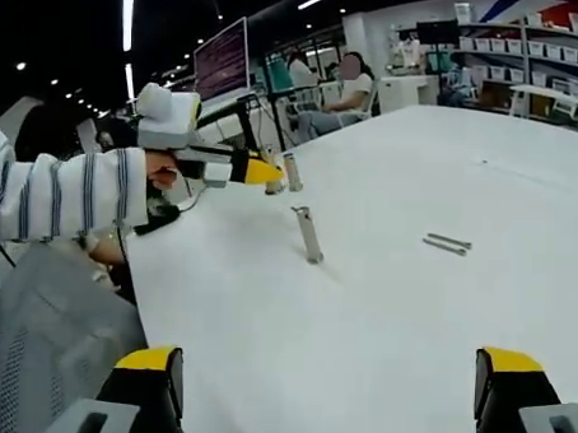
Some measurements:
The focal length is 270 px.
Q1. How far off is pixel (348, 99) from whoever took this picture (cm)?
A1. About 211.2 centimeters.

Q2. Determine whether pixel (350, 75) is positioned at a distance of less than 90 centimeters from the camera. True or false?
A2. False

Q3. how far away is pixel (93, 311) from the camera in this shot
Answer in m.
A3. 0.232 meters from the camera.

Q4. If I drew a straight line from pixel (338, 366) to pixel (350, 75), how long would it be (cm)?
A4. approx 242.1 centimeters

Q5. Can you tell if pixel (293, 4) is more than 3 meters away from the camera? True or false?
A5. False

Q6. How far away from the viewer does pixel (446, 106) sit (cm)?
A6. It's about 314.5 centimeters away.

